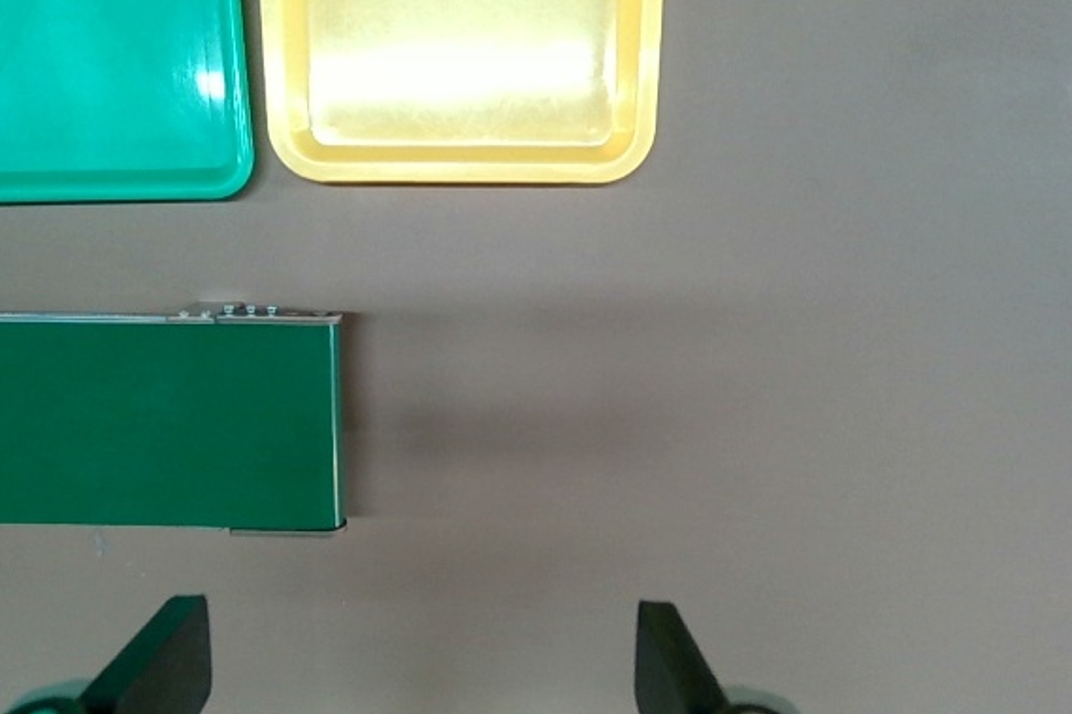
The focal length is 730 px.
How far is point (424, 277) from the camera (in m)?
0.546
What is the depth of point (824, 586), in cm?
60.6
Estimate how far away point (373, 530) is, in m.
0.593
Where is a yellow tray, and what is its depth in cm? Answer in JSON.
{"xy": [466, 40], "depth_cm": 50.9}
